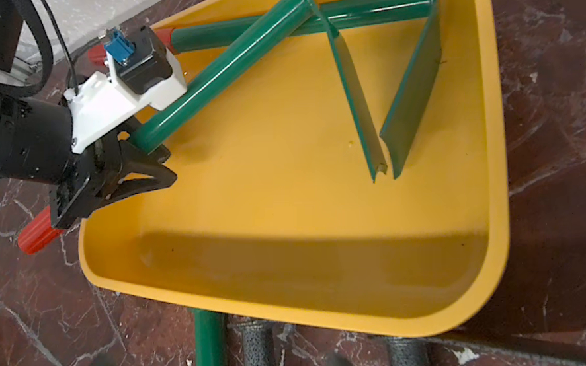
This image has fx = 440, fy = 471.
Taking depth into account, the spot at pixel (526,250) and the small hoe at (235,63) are 21.3 cm apart.
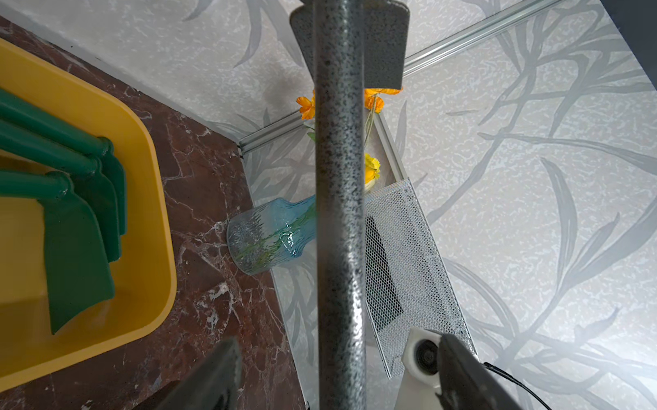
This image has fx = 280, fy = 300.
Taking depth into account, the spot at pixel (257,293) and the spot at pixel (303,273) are 16.6 cm apart.
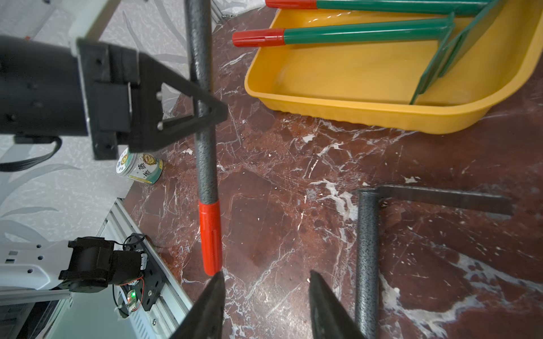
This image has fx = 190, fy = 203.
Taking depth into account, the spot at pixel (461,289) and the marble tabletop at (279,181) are 24.3 cm apart.
